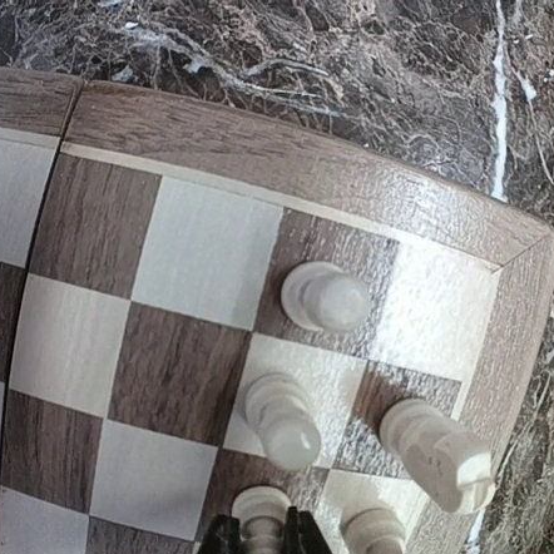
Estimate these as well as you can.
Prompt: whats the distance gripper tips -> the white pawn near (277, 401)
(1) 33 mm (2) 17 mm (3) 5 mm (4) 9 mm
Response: (1) 33 mm

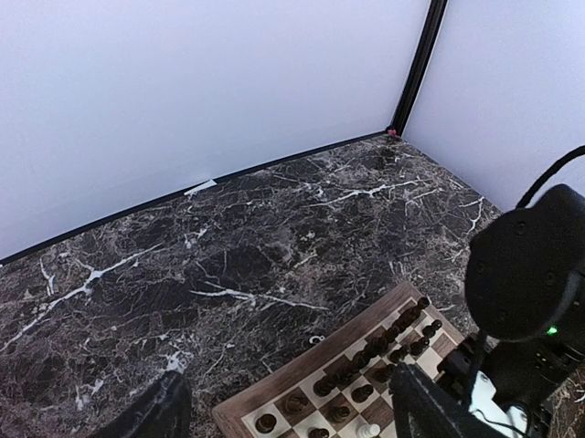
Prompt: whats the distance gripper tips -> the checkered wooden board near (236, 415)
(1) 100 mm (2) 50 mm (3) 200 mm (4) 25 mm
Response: (3) 200 mm

